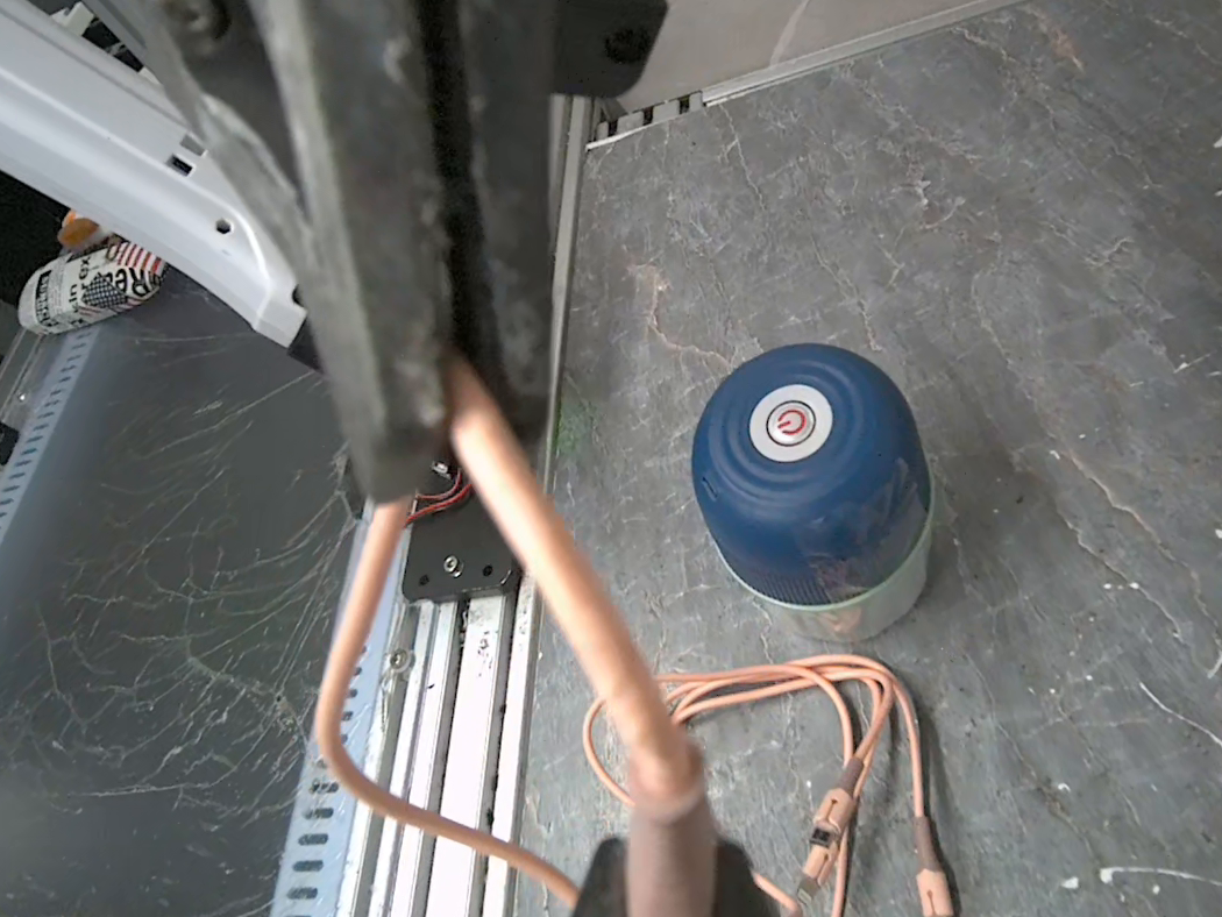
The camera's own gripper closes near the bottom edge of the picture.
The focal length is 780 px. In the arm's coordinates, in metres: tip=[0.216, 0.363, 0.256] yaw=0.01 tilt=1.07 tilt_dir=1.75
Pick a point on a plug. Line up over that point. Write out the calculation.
Plug: pixel (670, 819)
Spot straight below the gripper: (687, 876)
Gap right in the image: about 0.007 m (measured in the arm's xy plane; from this camera angle, the point appears left of the landing spot)
Gap up in the image: about 0.001 m
Image right, in the arm's axes = (cos(yaw), sin(yaw)) = (cos(0.01), sin(0.01)) = (1.000, 0.010)
Image up, in the arm's axes = (-sin(yaw), cos(yaw)) = (-0.010, 1.000)
Move = gap right * image right + gap up * image up = 0.007 * (1.000, 0.010) + 0.001 * (-0.010, 1.000) = (0.007, 0.001) m
Target = tip + move = (0.216, 0.363) + (0.007, 0.001) = (0.223, 0.364) m
Length of the move = sqrt(0.007^2 + 0.001^2) = 0.007 m
Lined up before the move (within 0.02 m)? 0.007 < 0.02, so yes
